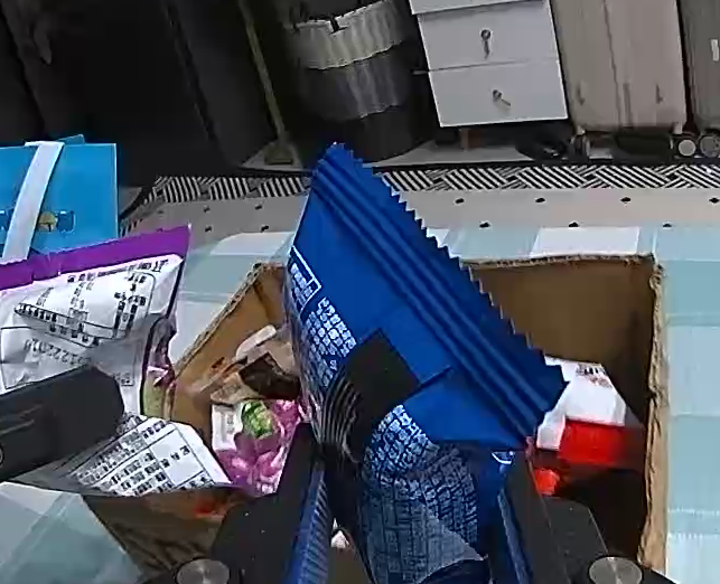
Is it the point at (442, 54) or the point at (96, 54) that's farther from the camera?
point at (96, 54)
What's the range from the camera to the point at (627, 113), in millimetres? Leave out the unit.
1718
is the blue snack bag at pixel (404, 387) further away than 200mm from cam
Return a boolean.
false
